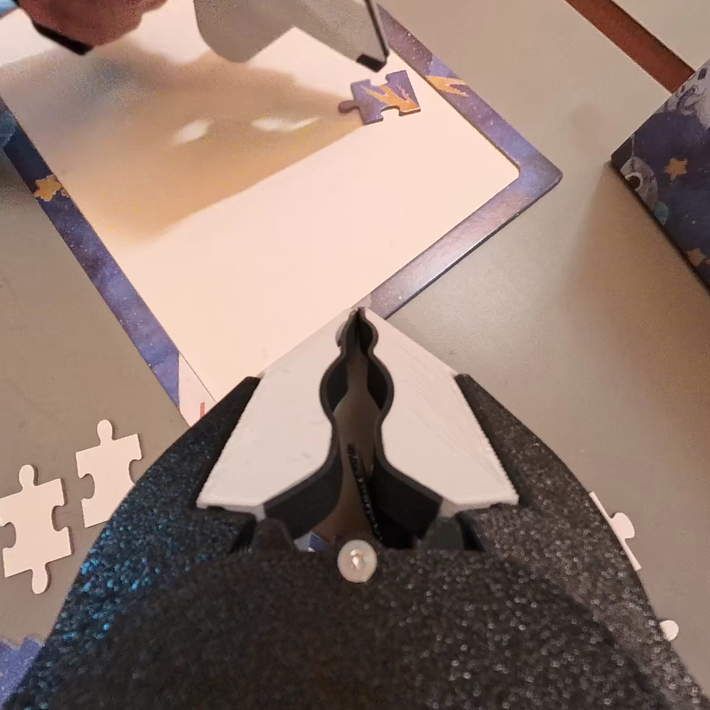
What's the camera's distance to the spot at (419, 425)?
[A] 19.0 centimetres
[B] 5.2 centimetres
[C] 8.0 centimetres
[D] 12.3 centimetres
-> [C]
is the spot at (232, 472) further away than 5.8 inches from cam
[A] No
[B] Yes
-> [A]
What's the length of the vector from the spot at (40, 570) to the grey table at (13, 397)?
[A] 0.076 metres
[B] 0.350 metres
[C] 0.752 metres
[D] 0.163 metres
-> [A]
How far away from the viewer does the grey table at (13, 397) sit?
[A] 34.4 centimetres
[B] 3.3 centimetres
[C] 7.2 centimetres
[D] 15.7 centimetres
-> [D]
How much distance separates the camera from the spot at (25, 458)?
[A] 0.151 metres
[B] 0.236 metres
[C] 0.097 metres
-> [A]
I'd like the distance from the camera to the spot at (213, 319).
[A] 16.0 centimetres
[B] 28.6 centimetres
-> [A]
